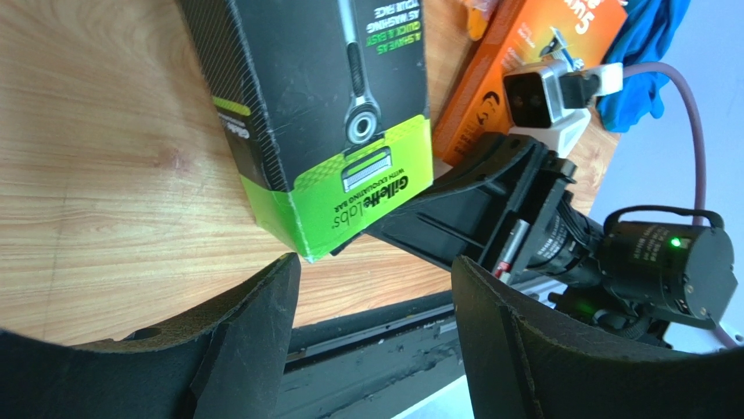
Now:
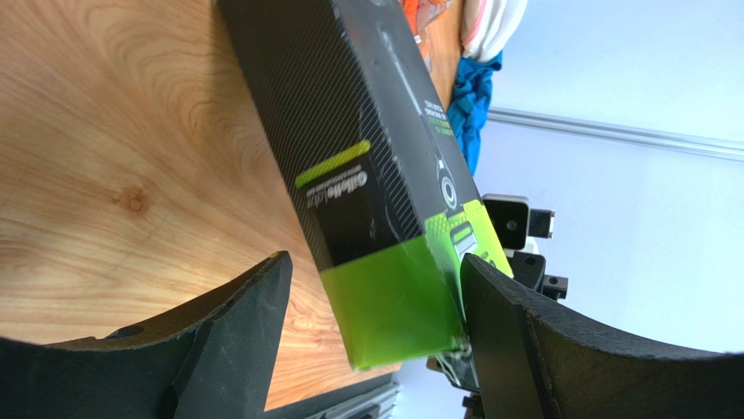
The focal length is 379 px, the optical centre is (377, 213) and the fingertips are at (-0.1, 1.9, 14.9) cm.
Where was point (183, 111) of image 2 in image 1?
[191, 64]
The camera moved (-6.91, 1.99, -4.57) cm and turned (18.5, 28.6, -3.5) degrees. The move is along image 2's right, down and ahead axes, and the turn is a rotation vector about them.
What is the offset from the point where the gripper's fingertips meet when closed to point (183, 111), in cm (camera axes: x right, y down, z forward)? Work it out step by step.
Match in image 1: (191, 64)
Lens distortion: small
Without the rotation = (191, 64) rotated by (-18.5, -28.6, 3.5) degrees = (-101, 135)
Disparity in x = -101 - 183 = -284 px
Pixels from centre = -101 - 377 = -478 px
Depth = (focal length * move right - pixels from centre * move ahead) / disparity = (379 * (-6.91) - (-478) * (-4.57)) / (-284) = (-2618.89 - 2184.46) / (-284) = -4803.35 / (-284) = 16.9 cm
Right of the camera = (x - centre x) * depth / focal length = (183 - 377) * 16.9 / 379 = -8.7 cm
Down from the camera = (y - centre y) * depth / focal length = (111 - 213) * 16.9 / 379 = -4.5 cm
Offset = (right, down, depth) - fingertips = (-8.7, -4.5, 16.9) - (-0.1, 1.9, 14.9) = (-8.6, -6.4, 2.0) cm
Is that point where the fingertips would close? no
